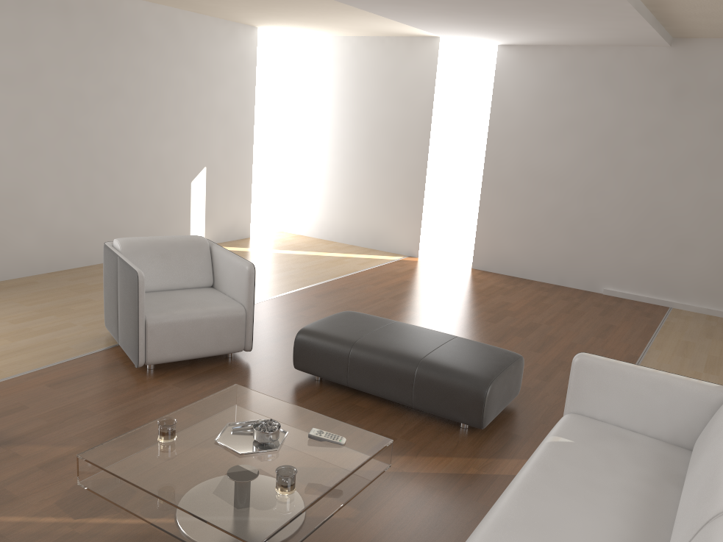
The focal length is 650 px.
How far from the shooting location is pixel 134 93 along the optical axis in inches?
258

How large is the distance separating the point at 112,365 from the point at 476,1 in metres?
3.54

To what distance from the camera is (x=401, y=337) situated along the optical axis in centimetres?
398

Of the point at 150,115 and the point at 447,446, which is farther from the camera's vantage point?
the point at 150,115

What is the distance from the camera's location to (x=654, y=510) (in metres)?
2.31

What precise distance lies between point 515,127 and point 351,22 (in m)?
2.10

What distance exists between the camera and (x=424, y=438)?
11.4 ft

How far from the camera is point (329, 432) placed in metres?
2.84

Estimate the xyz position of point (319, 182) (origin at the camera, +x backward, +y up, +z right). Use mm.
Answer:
(-8629, 1178, -555)

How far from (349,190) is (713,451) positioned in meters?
6.51

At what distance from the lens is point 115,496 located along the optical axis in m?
2.47

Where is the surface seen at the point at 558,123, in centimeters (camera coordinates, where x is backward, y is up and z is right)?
(-692, 156, 209)

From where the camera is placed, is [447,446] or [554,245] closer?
[447,446]

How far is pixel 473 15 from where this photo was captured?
5.35 m

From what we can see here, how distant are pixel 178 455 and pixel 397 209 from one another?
19.2ft

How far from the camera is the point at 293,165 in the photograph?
8806 mm

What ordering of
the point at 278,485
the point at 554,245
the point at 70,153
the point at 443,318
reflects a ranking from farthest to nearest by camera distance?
the point at 554,245 → the point at 70,153 → the point at 443,318 → the point at 278,485

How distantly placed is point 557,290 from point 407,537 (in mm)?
4767

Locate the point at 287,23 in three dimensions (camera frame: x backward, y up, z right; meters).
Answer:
(-7.29, 2.77, -0.82)

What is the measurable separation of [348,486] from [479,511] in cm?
70

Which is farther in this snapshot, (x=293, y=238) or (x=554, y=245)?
(x=293, y=238)

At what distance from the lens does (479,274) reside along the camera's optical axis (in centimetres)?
740

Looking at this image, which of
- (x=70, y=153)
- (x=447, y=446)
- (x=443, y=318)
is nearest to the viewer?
(x=447, y=446)
